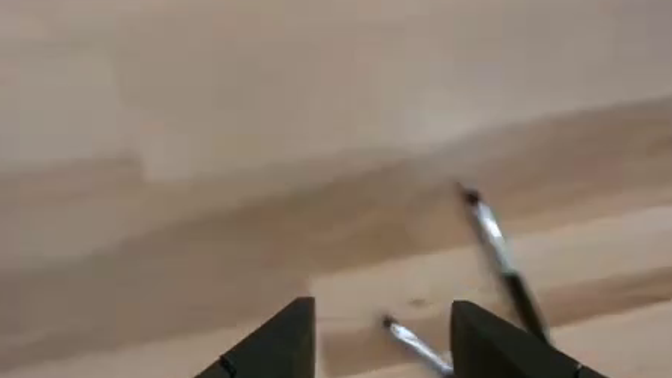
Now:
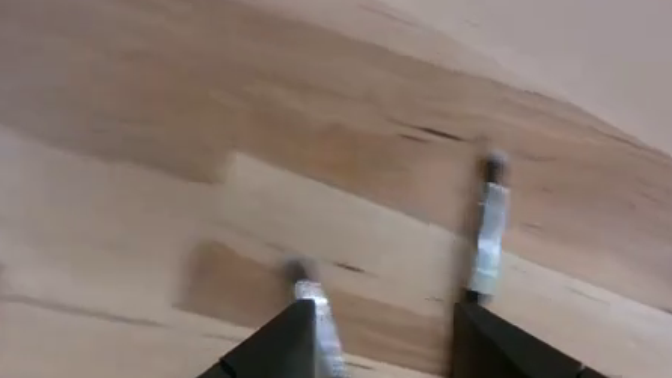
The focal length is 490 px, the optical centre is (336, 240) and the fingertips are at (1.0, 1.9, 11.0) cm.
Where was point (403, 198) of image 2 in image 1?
[426, 244]
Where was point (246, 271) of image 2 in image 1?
[358, 337]
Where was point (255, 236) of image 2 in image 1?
[351, 315]
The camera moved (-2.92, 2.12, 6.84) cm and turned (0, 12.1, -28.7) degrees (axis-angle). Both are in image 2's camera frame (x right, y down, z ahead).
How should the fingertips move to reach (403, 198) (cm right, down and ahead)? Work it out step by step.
In image 1: (426, 244)
Lens distortion: small
Corrected for the turn = (426, 244) rotated by (0, -12.1, 28.7) degrees = (313, 261)
Parallax in x = 313 - 403 = -90 px
Pixels from centre = 313 - 336 = -23 px
Depth = (focal length * move right - pixels from centre * move ahead) / parallax = (490 * (-2.92) - (-23) * 6.84) / (-90) = (-1430.8 - (-157.32)) / (-90) = -1273.48 / (-90) = 14.1 cm
Right of the camera = (x - centre x) * depth / focal length = (403 - 336) * 14.1 / 490 = 1.9 cm
Down from the camera = (y - centre y) * depth / focal length = (198 - 240) * 14.1 / 490 = -1.2 cm
Offset = (right, down, depth) - fingertips = (1.9, -1.2, 14.1) - (1.0, 1.9, 11.0) = (0.9, -3.1, 3.1) cm
Would the fingertips close on that exact spot? no
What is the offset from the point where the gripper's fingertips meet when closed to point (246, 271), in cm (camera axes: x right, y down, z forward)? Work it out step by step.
In image 1: (358, 337)
Lens distortion: small
Corrected for the turn = (358, 337) rotated by (0, -12.1, 28.7) degrees = (207, 312)
Parallax in y = 312 - 271 = 41 px
Pixels from centre = 312 - 240 = 72 px
Depth = (focal length * move down - pixels from centre * move ahead) / parallax = (490 * 2.12 - 72 * 6.84) / 41 = (1038.8 - 492.48) / 41 = 546.32 / 41 = 13.3 cm
Right of the camera = (x - centre x) * depth / focal length = (246 - 336) * 13.3 / 490 = -2.4 cm
Down from the camera = (y - centre y) * depth / focal length = (271 - 240) * 13.3 / 490 = 0.8 cm
Offset = (right, down, depth) - fingertips = (-2.4, 0.8, 13.3) - (1.0, 1.9, 11.0) = (-3.4, -1.1, 2.3) cm
Would the fingertips close on that exact spot? no
